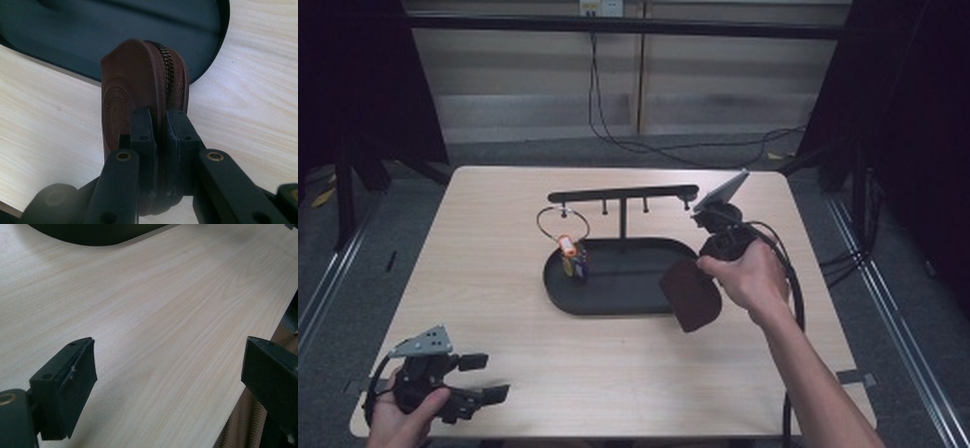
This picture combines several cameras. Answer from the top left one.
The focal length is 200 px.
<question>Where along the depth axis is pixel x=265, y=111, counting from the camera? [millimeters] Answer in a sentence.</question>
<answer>The camera is separated from pixel x=265, y=111 by 229 mm.</answer>
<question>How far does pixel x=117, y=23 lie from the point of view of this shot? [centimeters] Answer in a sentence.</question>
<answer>The z-distance from the camera to pixel x=117, y=23 is 23.2 cm.</answer>
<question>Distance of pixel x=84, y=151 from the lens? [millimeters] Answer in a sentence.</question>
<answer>In this image, the depth of pixel x=84, y=151 is roughly 249 mm.</answer>
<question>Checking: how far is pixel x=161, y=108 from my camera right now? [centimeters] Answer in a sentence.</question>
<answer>The distance between the lens and pixel x=161, y=108 is 10.1 cm.</answer>
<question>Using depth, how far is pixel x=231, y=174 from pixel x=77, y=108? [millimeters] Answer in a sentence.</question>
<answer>The direct distance between pixel x=231, y=174 and pixel x=77, y=108 works out to 216 mm.</answer>
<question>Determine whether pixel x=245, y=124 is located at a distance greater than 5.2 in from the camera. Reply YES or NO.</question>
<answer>YES</answer>
